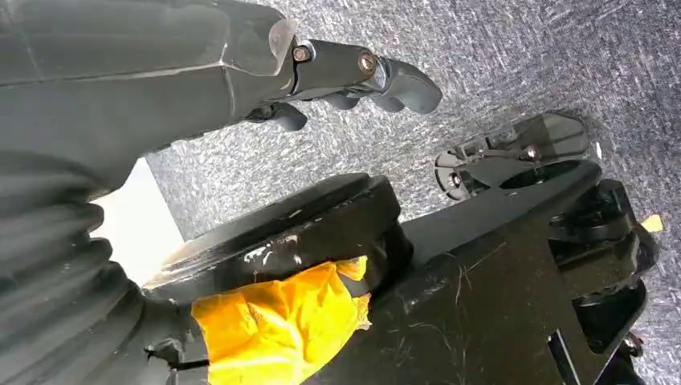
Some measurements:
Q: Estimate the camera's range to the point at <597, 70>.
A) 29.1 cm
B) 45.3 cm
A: B
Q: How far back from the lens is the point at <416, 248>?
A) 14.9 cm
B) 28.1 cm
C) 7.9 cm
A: A
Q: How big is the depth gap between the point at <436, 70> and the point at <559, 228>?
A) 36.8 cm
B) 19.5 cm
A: A
